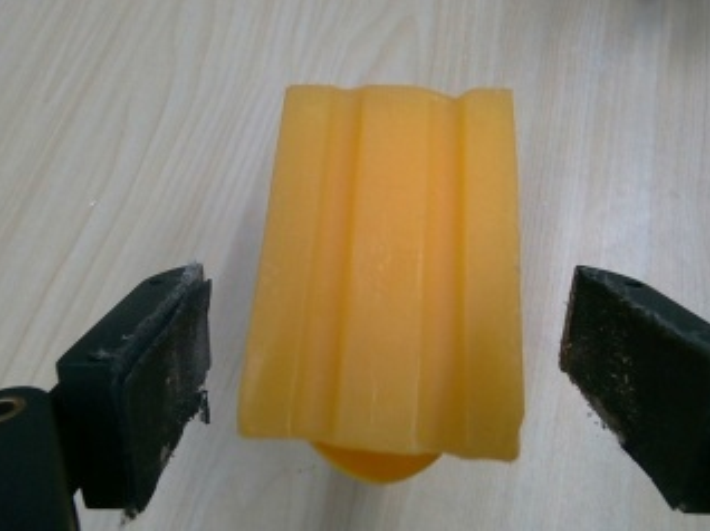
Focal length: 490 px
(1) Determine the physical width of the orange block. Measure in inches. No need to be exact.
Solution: 3
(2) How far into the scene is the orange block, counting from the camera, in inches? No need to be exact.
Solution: 5
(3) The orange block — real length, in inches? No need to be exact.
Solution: 5
